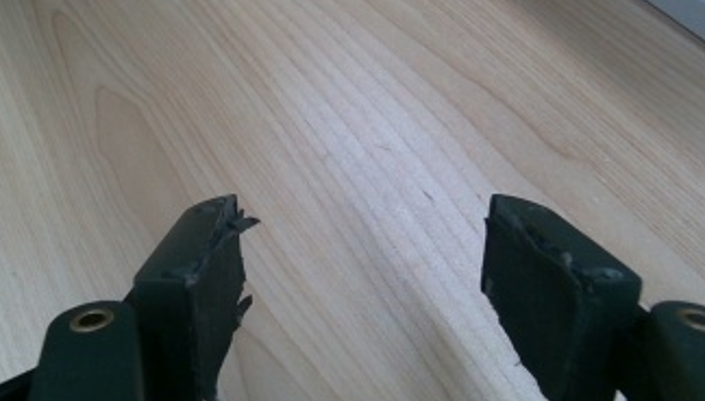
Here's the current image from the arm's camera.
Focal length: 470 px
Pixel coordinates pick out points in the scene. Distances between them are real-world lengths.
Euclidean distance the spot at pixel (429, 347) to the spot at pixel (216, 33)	15.9 cm.
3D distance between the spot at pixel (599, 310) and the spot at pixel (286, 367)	10.6 cm.
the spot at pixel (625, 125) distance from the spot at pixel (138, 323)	17.2 cm.
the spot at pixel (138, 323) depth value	6.6 cm.
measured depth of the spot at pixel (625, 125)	17.3 cm.
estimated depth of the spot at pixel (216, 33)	20.8 cm.
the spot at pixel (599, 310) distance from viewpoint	7.1 cm.
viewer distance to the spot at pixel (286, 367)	15.1 cm.
